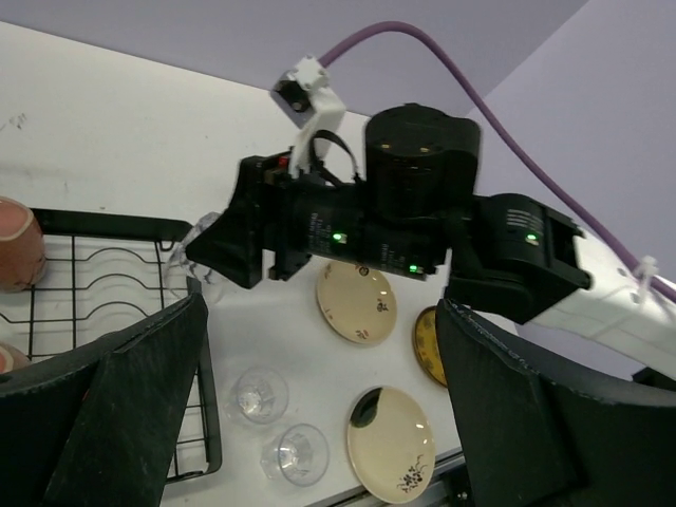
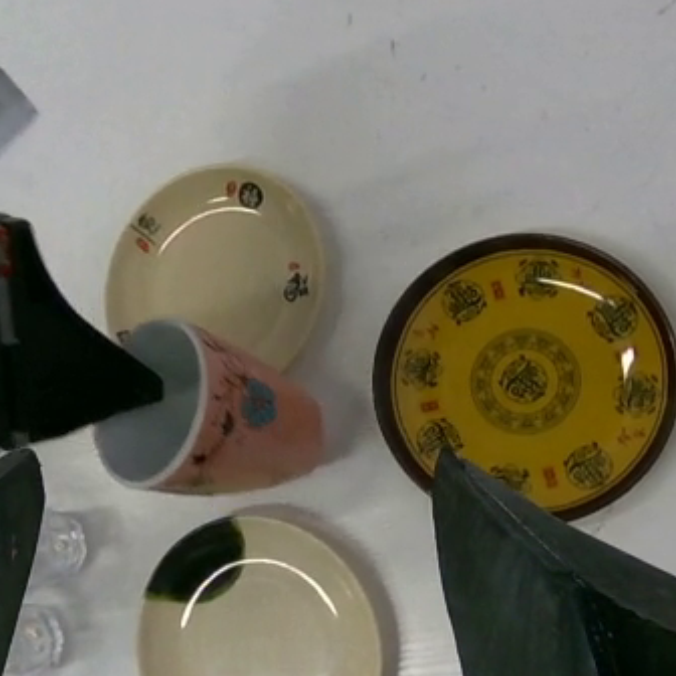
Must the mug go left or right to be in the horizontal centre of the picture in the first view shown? right
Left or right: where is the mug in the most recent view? left
